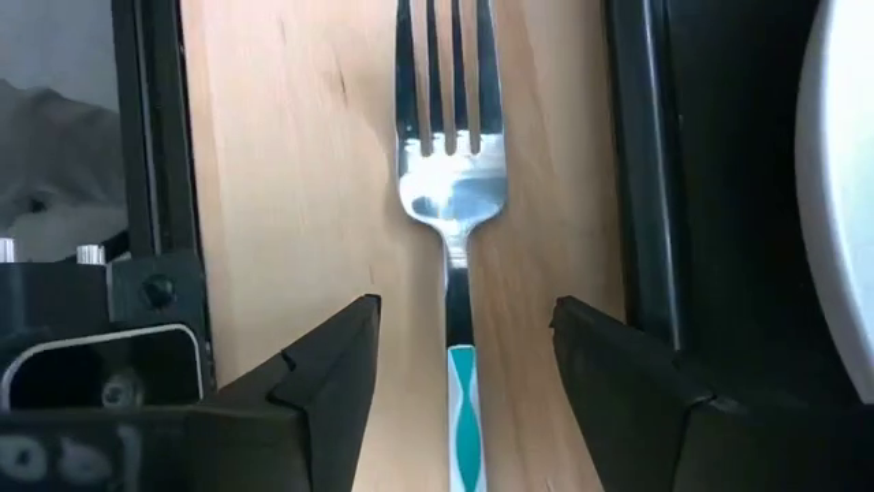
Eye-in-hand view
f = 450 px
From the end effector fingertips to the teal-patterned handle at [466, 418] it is one inch.
